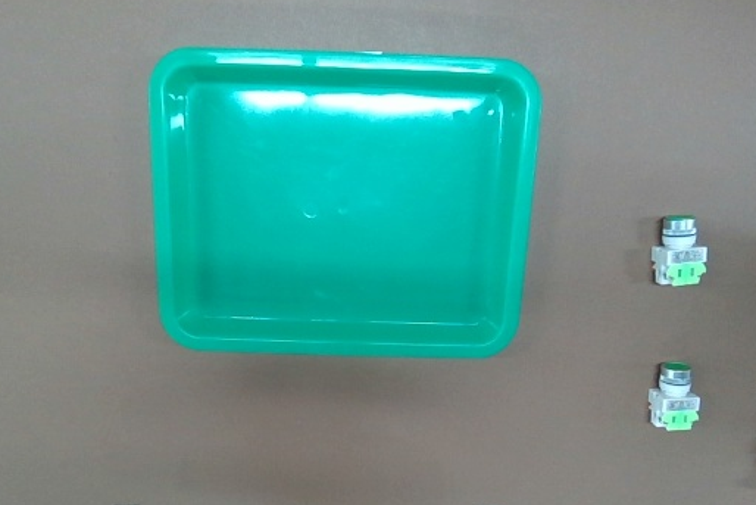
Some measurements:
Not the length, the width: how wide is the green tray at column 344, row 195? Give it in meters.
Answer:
0.330 meters
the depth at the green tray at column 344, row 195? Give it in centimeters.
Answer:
52.4 centimeters
